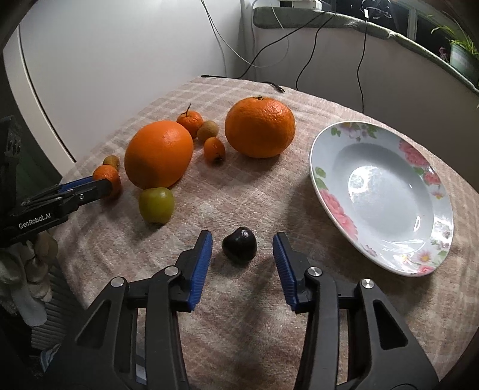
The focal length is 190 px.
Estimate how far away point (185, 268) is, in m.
0.08
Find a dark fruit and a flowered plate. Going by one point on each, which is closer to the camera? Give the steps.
Dark fruit: at (240, 247), depth ≈ 11.7 cm
Flowered plate: at (376, 187), depth ≈ 15.3 cm
Comparison: 11.7 < 15.3
Closer to the camera: dark fruit
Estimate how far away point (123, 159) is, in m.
0.22
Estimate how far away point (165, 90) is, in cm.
37.4
